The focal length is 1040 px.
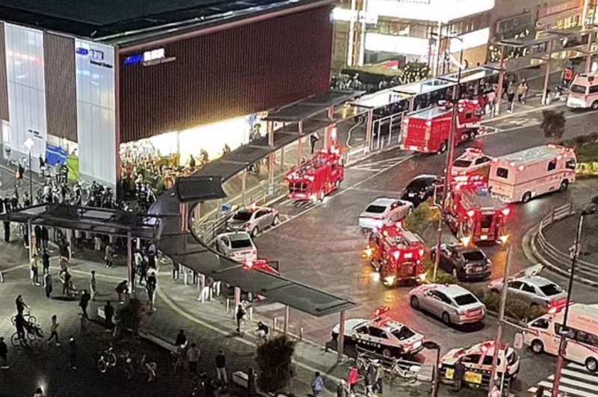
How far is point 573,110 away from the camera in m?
75.8

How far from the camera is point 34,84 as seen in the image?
6056 cm

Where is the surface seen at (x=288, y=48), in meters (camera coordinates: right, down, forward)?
(-0.69, -9.50, 65.56)

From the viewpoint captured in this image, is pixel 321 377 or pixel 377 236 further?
pixel 377 236

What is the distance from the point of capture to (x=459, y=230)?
5162 cm

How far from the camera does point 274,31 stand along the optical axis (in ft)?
210

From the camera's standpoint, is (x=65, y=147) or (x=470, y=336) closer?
(x=470, y=336)

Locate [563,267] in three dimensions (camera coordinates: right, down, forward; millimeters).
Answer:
(12359, 3216, 48500)

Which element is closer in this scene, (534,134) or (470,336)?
(470,336)

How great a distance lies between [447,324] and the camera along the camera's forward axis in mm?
42719

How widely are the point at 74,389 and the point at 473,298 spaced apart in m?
16.6

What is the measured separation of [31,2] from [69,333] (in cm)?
3085

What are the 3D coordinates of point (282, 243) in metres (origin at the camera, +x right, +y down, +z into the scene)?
(-0.80, 2.22, 51.38)

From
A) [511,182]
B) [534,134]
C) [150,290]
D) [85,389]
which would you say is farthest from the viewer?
[534,134]

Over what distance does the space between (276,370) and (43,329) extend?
10.5m

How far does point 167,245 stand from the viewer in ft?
142

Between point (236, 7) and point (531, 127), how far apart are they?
22283 mm

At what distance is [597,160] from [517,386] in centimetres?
2842

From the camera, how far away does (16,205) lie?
167 ft

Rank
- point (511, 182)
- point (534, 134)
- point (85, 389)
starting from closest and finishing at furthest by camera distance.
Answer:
point (85, 389) < point (511, 182) < point (534, 134)

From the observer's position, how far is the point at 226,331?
41125mm

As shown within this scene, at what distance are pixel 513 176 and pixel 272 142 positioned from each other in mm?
13348

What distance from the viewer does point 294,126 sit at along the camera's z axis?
201 ft
